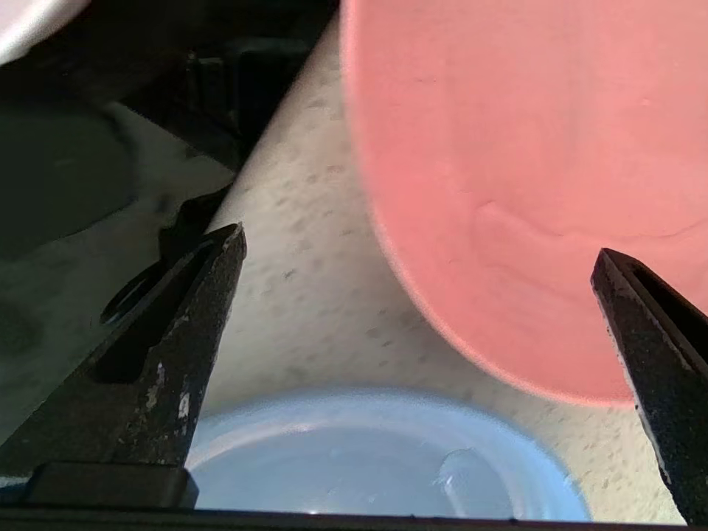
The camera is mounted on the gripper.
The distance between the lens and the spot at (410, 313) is 6.1 inches.
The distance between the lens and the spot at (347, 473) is 6.5 inches.
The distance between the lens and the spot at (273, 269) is 5.5 inches.
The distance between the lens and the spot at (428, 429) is 6.6 inches.
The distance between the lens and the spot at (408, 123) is 5.1 inches.
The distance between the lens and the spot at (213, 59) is 4.8 inches.
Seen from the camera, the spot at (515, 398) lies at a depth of 6.8 inches.
